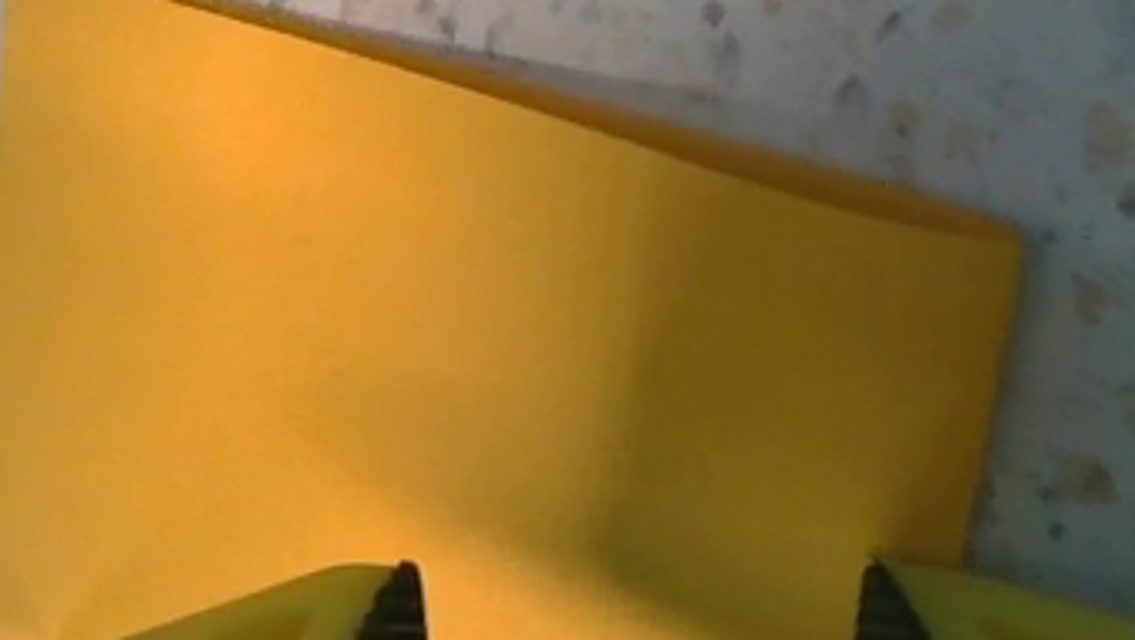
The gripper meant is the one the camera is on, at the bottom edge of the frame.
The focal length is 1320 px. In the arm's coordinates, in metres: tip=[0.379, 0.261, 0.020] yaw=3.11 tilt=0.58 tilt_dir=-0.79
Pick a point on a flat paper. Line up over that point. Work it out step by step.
Flat paper: pixel (486, 298)
Where the gripper would land: (686, 589)
Gap right in the image: about -0.017 m
Gap up in the image: about 0.021 m
Image right, in the arm's axes = (cos(yaw), sin(yaw)) = (cos(3.11), sin(3.11)) = (-1.000, 0.032)
Image up, in the arm's axes = (-sin(yaw), cos(yaw)) = (-0.032, -1.000)
Move = gap right * image right + gap up * image up = -0.017 * (-1.000, 0.032) + 0.021 * (-0.032, -1.000) = (0.016, -0.022) m
Goal = tip + move = (0.379, 0.261) + (0.016, -0.022) = (0.395, 0.239) m
Distance to move = sqrt(0.016^2 + (-0.022)^2) = 0.027 m
Lined up already (within 0.02 m)? 0.027 >= 0.02, so no
